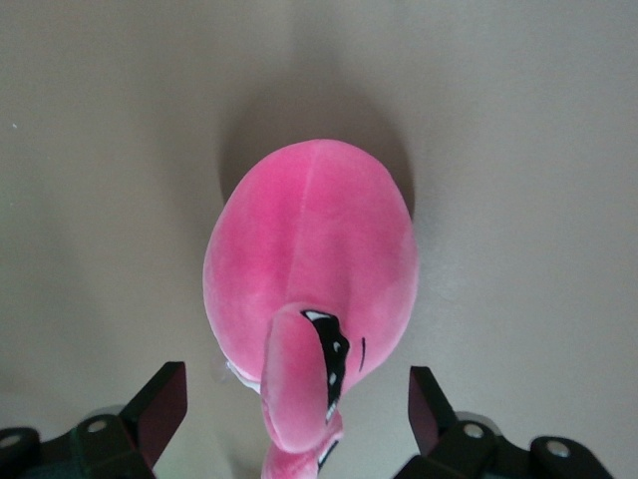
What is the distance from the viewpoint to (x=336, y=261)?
203 millimetres

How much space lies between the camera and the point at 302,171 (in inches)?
8.73

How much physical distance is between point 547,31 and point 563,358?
0.850ft

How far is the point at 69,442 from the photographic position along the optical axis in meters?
0.102

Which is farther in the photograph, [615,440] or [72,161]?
[615,440]

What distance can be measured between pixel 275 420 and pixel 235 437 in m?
0.413

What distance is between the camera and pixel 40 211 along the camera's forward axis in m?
0.375

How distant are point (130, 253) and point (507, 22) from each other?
1.186 feet

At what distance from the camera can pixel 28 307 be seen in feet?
1.517

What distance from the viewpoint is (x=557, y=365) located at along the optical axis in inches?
13.17

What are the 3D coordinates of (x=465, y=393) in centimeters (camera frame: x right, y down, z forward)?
(14.1, 14.7, 37.7)

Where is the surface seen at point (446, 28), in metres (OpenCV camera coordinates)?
(0.073, -0.126, 0.225)

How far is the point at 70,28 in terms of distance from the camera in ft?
0.899

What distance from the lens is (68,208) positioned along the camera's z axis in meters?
0.364

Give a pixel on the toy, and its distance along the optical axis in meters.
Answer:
(310, 260), 0.200 meters

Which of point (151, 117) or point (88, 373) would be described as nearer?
point (151, 117)

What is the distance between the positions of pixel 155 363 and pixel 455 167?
40.7 cm

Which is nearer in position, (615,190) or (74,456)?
(74,456)
